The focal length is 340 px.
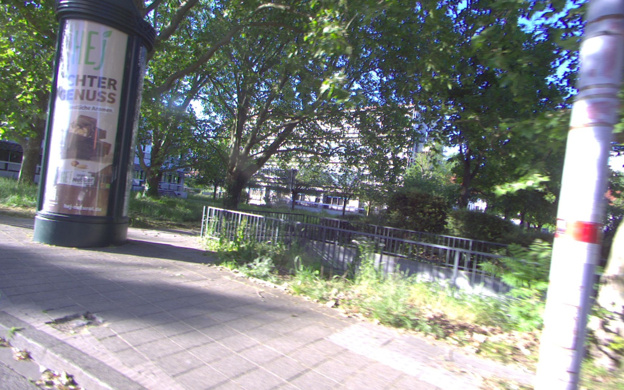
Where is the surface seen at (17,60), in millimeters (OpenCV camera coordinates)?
(-6829, -2995, 8205)

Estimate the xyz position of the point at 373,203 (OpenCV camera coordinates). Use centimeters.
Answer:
(685, 93, 3735)

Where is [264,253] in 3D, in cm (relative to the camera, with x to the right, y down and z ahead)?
(-102, 124, 740)

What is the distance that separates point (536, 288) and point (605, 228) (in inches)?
61.3

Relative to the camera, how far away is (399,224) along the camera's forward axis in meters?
12.4

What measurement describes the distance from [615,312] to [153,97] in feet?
30.3

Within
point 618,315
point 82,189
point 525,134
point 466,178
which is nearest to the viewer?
point 618,315

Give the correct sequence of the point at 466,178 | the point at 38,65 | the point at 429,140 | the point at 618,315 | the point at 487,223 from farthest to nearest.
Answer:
1. the point at 466,178
2. the point at 429,140
3. the point at 487,223
4. the point at 38,65
5. the point at 618,315

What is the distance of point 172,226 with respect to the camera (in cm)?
1194

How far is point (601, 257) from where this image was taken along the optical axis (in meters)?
2.45

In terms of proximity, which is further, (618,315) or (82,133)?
(82,133)

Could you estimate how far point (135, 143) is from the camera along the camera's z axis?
23.6 ft

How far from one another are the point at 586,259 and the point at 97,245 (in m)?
7.24

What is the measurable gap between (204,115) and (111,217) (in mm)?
30313

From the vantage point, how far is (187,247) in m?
7.95

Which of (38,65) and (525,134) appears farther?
(38,65)

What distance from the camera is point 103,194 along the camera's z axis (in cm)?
655

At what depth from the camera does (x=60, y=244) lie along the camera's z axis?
618 centimetres

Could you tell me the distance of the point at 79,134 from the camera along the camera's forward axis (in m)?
6.36

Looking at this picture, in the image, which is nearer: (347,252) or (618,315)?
(618,315)

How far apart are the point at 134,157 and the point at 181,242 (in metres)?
2.42

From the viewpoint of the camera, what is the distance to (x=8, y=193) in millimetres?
12527

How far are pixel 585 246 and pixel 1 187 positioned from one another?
19658 mm
